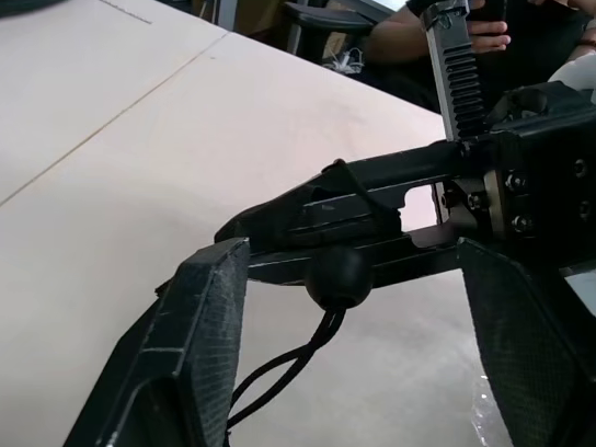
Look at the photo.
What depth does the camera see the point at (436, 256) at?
It's roughly 4.6 in from the lens.
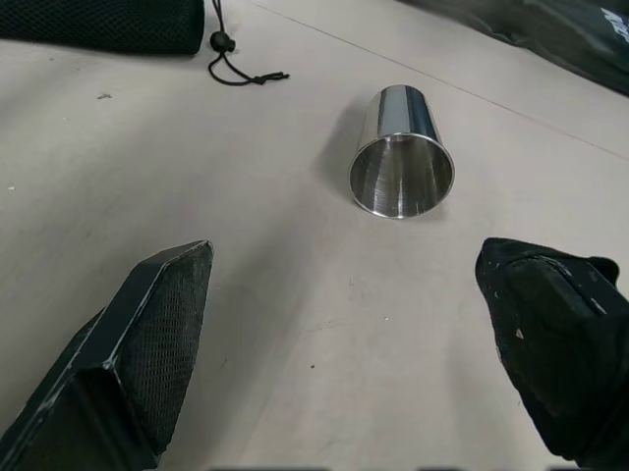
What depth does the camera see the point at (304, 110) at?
It's roughly 11.3 in from the lens.
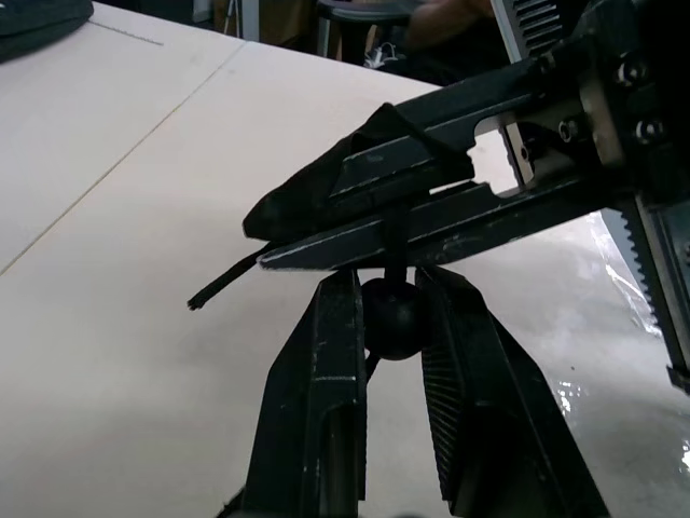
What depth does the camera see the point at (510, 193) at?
It's roughly 3.5 in from the lens.
